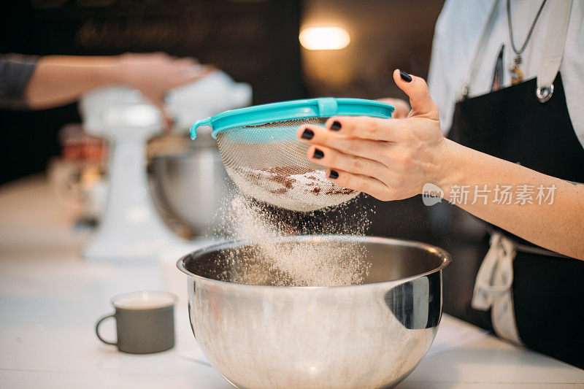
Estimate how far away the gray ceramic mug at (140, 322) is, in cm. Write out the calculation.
Edges: (94, 326), (175, 325)
True span ≈ 10.6 cm
Apparent span = sqrt((175 - 94)^2 + (326 - 325)^2) = 81 px
Focal length ≈ 510 px
Depth = focal length * true span / apparent span = 510 * 10.6 / 81 = 66.7 cm
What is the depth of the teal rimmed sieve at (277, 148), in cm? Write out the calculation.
Edges: (190, 137), (393, 115)
True span ≈ 21.8 cm
Apparent span = sqrt((393 - 190)^2 + (137 - 115)^2) = 204 px
Depth = focal length * true span / apparent span = 510 * 21.8 / 204 = 54.5 cm
